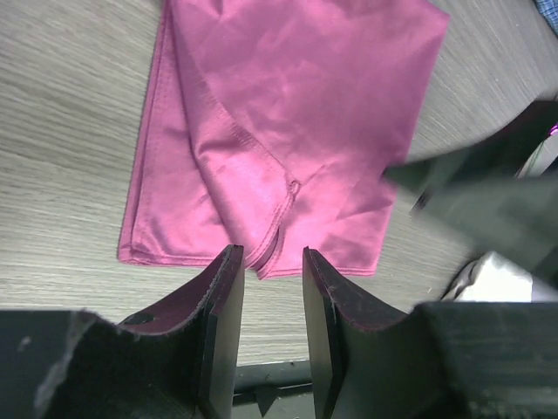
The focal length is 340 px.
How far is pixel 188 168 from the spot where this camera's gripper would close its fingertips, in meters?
0.10

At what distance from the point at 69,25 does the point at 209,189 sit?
0.11 metres

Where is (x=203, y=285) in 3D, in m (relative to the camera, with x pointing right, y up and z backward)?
(-0.022, -0.021, -0.099)

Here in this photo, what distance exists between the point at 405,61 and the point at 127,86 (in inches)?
9.44

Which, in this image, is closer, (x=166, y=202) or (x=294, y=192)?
(x=166, y=202)

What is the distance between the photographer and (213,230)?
0.24 meters

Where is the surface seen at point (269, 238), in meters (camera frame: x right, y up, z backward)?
(-0.007, -0.020, -0.253)

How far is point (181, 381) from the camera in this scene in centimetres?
5.7

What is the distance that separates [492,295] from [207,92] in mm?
521

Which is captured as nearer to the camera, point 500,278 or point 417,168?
point 417,168

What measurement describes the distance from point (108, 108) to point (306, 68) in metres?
0.14

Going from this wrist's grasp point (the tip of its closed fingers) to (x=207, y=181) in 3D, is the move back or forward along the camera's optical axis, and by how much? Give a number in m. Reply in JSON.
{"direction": "forward", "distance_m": 0.076}

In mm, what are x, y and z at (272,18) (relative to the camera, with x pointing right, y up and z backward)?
(-5, 124, -219)

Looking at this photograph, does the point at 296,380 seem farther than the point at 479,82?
No

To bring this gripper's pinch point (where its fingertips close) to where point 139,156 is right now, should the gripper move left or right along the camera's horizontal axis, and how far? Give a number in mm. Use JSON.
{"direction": "left", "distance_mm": 78}

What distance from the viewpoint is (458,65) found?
1.163 feet

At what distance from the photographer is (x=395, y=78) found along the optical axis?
0.30 meters

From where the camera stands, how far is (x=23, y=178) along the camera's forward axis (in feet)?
0.55

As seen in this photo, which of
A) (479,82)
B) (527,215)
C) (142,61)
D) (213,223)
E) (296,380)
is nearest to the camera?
(527,215)

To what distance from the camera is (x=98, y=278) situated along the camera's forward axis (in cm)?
20.4

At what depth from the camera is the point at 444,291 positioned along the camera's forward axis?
503 millimetres

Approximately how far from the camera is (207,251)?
24.3cm

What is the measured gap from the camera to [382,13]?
0.893 ft

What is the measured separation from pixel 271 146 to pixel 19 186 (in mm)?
151

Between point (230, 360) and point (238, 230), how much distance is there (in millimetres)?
142

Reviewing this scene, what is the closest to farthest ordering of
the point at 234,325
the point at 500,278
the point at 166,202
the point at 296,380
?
1. the point at 234,325
2. the point at 166,202
3. the point at 296,380
4. the point at 500,278

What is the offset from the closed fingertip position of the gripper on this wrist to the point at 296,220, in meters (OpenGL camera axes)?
(0.017, 0.011, -0.133)
